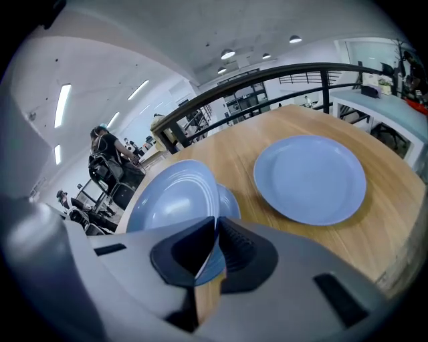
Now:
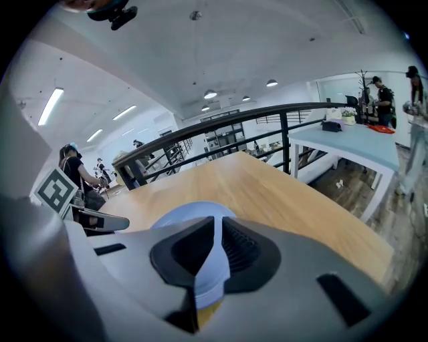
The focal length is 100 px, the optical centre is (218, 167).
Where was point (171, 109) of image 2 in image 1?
[186, 76]
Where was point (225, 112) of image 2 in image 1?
[244, 72]
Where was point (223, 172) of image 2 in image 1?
[286, 119]
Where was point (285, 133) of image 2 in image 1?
[325, 91]
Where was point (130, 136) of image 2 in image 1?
[148, 113]
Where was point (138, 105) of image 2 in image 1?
[151, 79]
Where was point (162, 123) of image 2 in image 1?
[178, 93]
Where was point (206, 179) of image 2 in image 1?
[272, 125]
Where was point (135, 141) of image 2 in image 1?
[155, 115]
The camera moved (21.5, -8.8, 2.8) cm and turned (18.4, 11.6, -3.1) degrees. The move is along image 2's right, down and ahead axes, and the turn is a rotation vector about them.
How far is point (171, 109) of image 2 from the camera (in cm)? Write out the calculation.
In image 1: (186, 76)
Lens distortion: too large to triangulate
Depth by eye ≈ 361.0 cm
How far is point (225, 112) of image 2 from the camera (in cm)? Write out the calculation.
In image 1: (244, 72)
Lens distortion: too large to triangulate
Depth by eye ≈ 605.1 cm
